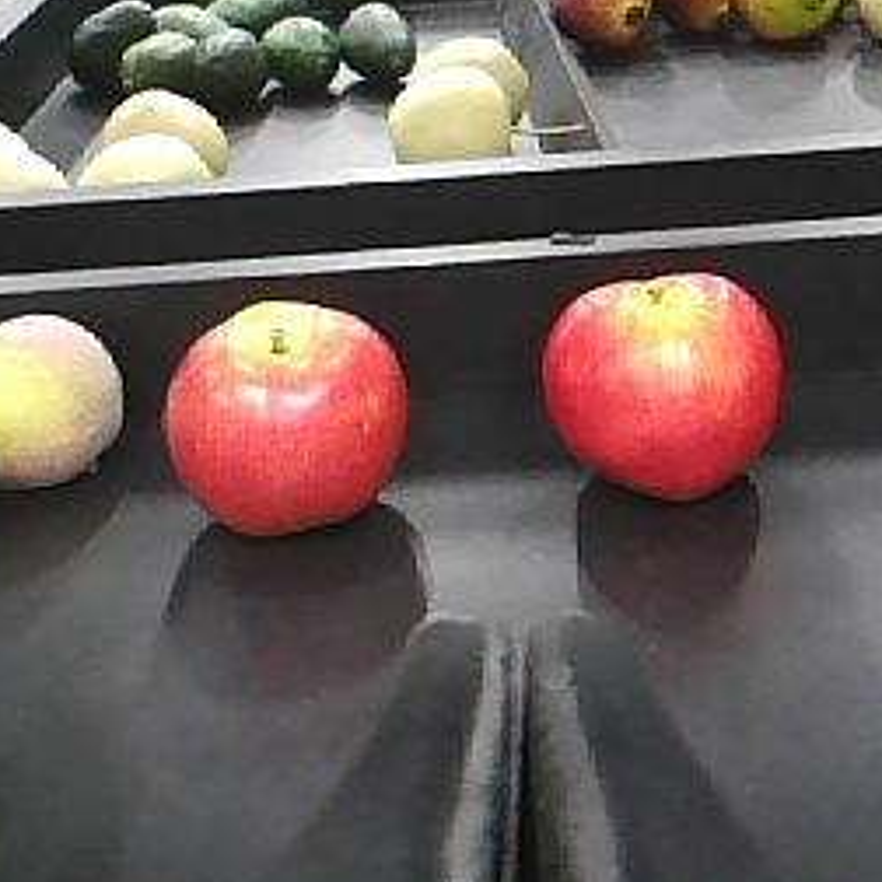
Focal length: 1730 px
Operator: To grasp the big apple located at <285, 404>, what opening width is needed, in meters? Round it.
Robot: about 0.10 meters
